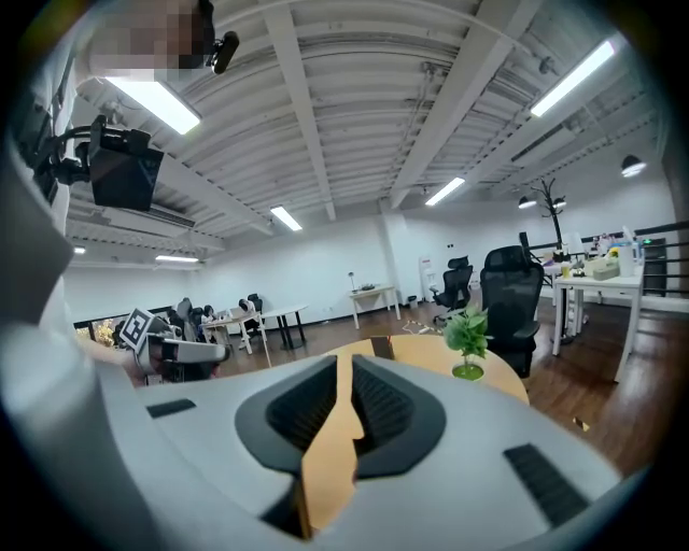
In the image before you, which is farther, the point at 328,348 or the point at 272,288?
the point at 272,288

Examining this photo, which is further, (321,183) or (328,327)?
(328,327)

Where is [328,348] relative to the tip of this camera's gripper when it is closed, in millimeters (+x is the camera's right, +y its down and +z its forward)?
(-253, 1280, 2603)

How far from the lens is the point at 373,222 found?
424.8 centimetres

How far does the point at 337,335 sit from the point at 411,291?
222.9cm

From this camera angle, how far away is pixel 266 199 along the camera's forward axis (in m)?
2.94

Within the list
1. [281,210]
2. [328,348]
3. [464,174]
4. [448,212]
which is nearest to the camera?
[281,210]

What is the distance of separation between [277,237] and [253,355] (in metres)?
3.03

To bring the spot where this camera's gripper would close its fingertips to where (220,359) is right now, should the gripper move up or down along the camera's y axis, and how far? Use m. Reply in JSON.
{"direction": "down", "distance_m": 0.079}

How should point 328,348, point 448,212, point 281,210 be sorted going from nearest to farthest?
point 281,210, point 328,348, point 448,212

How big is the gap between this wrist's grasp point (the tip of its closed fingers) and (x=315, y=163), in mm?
2399

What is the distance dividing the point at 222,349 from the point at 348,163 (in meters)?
2.99

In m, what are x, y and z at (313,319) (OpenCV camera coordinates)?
(-0.809, 1.254, 4.270)

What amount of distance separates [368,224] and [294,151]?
2752 mm

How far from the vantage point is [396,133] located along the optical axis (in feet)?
6.09

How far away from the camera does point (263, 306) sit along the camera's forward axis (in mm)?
4262

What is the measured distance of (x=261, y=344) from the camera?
337.7 centimetres

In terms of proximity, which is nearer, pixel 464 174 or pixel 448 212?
pixel 464 174

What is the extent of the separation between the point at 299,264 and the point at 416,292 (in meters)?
3.19

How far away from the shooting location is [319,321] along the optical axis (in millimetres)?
4270

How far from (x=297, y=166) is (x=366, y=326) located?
3.29 metres

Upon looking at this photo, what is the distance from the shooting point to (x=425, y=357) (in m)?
0.68

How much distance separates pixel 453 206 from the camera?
420.5cm

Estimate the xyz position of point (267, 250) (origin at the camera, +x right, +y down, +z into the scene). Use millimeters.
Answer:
(-2127, -642, 4260)

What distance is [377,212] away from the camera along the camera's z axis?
4243 mm

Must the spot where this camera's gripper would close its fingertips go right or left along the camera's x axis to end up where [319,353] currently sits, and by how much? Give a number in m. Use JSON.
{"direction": "left", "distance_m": 0.405}

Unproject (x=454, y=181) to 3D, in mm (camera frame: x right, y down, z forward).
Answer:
(1970, -1628, 2305)
